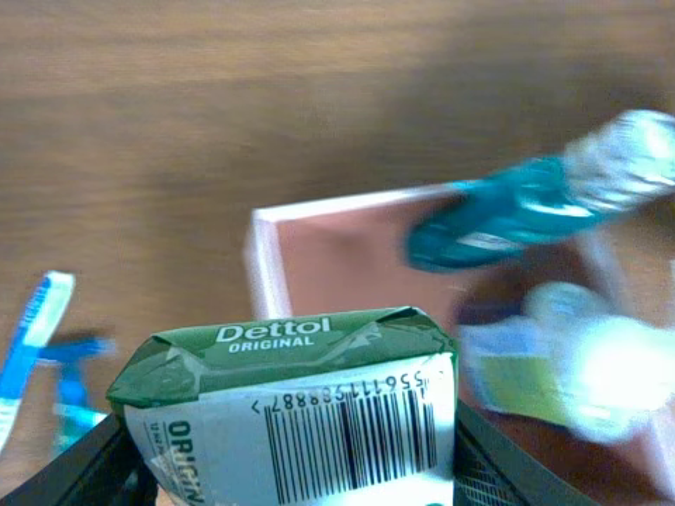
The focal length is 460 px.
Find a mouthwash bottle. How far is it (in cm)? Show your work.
Location: (550, 197)
Opposite edges: (535, 159), (567, 235)
Size in the image = √((567 − 535)² + (235 − 159)²) = 82 px
True size ≈ 4.2 cm
Distance = focal length × true size ÷ size in the image = 460 × 4.2 ÷ 82 = 23.6 cm
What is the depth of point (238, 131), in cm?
34.2
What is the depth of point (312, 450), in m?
0.069
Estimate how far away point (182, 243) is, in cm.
31.7
